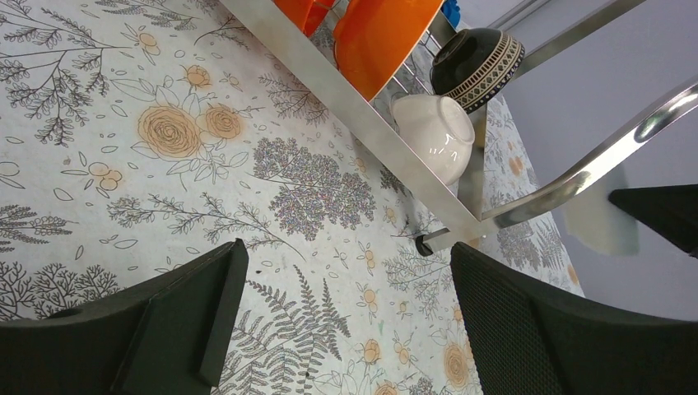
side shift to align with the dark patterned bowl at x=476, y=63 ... right: 5.3 inches
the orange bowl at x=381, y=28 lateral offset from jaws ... right: 1.0 inches
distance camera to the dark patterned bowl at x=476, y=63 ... 14.8 inches
